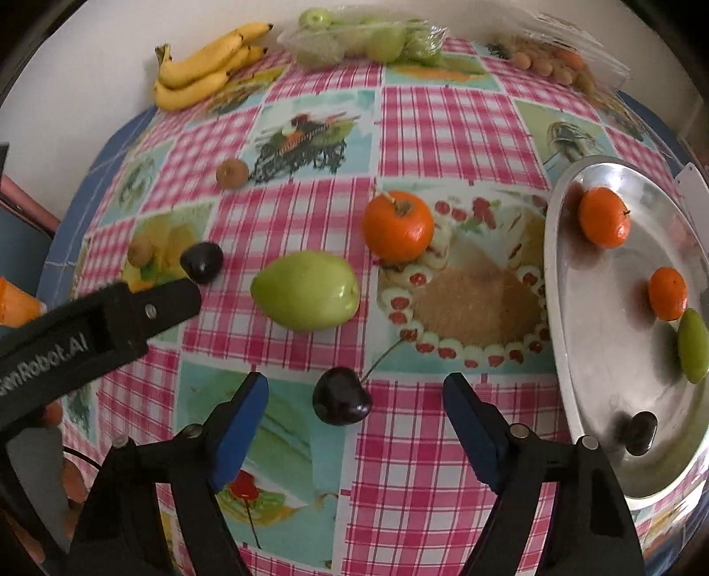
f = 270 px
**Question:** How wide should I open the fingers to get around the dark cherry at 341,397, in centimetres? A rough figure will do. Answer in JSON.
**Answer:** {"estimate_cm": 3}

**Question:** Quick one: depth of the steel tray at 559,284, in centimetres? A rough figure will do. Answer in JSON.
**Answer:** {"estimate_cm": 10}

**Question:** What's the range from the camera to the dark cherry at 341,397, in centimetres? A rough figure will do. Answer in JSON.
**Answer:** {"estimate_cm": 11}

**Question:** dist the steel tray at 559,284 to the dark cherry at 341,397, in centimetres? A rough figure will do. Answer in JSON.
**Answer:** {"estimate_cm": 12}

